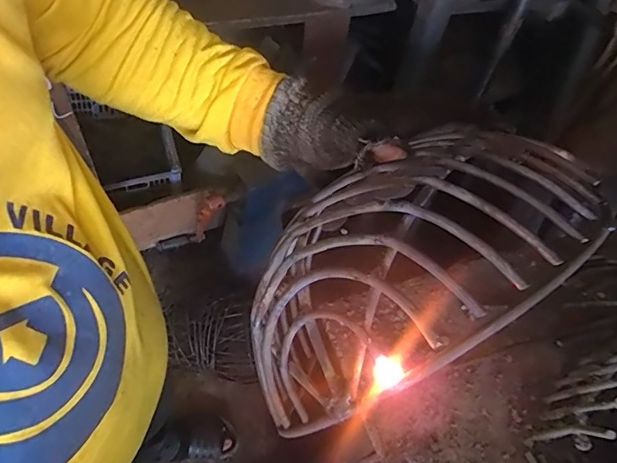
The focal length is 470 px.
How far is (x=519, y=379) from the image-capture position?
40.3 centimetres

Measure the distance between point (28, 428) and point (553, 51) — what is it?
3.820 feet

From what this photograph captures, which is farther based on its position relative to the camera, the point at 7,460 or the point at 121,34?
the point at 121,34

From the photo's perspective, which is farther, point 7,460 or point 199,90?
point 199,90

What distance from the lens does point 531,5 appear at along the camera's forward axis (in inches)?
38.99

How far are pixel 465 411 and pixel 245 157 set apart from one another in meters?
0.987

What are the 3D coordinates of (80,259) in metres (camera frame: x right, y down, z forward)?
(-0.134, 0.017, 0.266)

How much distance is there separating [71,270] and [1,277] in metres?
0.039

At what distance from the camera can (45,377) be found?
9.50 inches

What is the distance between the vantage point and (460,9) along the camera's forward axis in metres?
0.993

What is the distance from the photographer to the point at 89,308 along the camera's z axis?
26.8 centimetres

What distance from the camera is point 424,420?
1.209ft

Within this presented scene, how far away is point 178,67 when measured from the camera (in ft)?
1.138

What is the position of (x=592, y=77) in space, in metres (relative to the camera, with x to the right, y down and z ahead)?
(0.567, -0.309, 0.987)

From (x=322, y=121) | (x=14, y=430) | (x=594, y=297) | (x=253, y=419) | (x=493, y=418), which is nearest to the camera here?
(x=14, y=430)

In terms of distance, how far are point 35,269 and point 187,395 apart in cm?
104.1

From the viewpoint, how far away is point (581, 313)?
44.9cm

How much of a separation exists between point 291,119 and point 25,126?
7.26 inches

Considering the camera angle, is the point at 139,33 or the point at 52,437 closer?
the point at 52,437

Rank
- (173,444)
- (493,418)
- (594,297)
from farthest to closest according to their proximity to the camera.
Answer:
(173,444), (594,297), (493,418)

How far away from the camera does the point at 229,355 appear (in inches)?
48.00

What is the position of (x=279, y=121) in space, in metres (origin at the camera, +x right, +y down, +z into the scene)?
(-0.022, -0.082, 0.348)

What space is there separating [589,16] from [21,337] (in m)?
1.134
